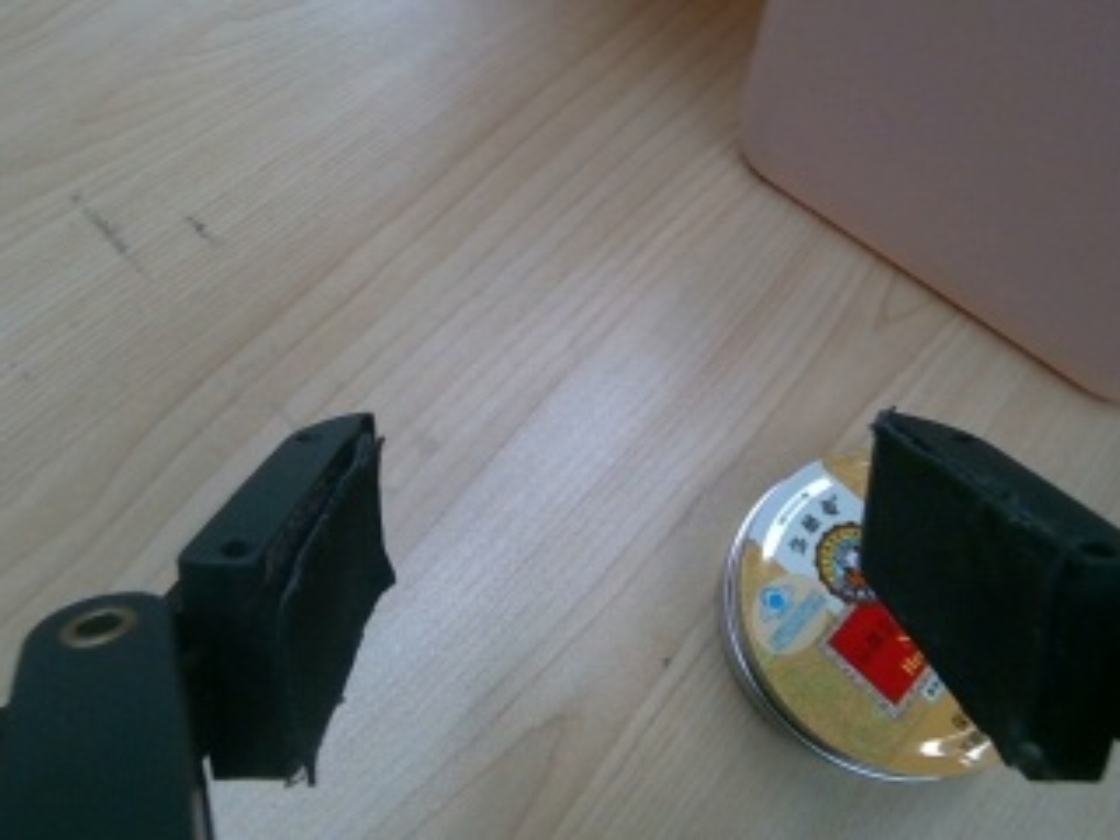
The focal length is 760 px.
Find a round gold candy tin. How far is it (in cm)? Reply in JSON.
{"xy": [838, 677], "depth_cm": 15.5}
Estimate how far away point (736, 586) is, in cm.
16.5
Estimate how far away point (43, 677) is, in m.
0.060
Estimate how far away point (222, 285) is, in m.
0.222
